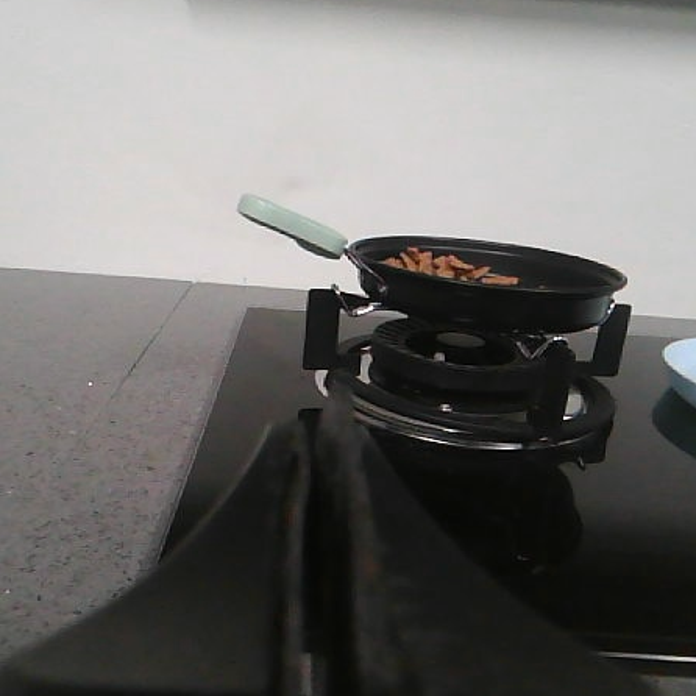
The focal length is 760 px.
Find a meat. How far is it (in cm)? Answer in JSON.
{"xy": [451, 266], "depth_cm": 50.2}
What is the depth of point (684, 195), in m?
0.728
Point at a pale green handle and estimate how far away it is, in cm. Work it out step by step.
Position in the image: (294, 223)
Edges: (241, 200), (346, 252)
Apparent size = √((346 − 241)² + (252 − 200)²) = 117 px
True size ≈ 6.4 cm
Distance from the camera = focal length × true size / apparent size = 760 × 6.4 / 117 = 41.6 cm
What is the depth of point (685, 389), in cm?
47.8
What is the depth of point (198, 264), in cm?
74.0
